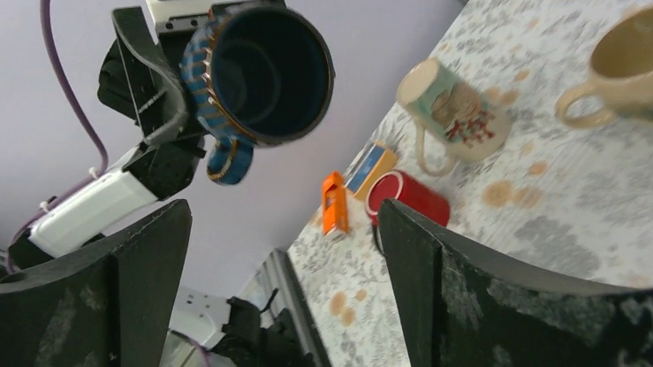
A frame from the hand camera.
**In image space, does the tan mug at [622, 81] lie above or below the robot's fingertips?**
above

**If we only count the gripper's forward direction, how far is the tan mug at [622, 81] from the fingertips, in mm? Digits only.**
176

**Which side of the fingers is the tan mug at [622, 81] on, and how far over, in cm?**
right 28.8

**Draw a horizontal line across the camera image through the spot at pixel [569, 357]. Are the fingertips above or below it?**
above

